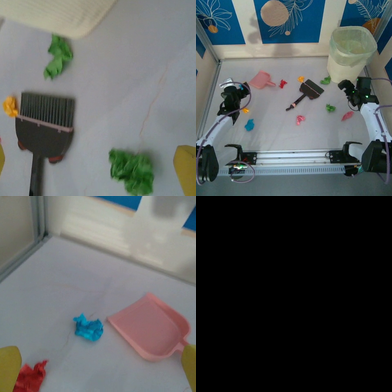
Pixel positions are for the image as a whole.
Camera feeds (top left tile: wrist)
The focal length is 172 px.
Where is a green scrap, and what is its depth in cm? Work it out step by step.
Pixel: (131, 171)
Edge pixels: (110, 172), (153, 172)
Size in pixels = 153 - 110 = 43 px
True size ≈ 5.8 cm
Distance = focal length * true size / size in pixels = 172 * 5.8 / 43 = 23.2 cm
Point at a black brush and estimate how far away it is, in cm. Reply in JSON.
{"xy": [46, 125], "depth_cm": 31.9}
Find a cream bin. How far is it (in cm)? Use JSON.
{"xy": [48, 9], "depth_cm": 20.4}
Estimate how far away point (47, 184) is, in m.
0.34
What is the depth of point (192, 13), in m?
0.20
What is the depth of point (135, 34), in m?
0.24
